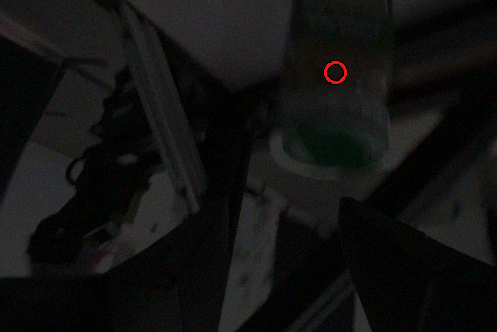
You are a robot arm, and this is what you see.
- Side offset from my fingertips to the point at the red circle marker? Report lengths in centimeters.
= right by 1.8
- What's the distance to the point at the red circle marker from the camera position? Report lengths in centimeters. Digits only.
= 11.8
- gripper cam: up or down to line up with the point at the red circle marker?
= up
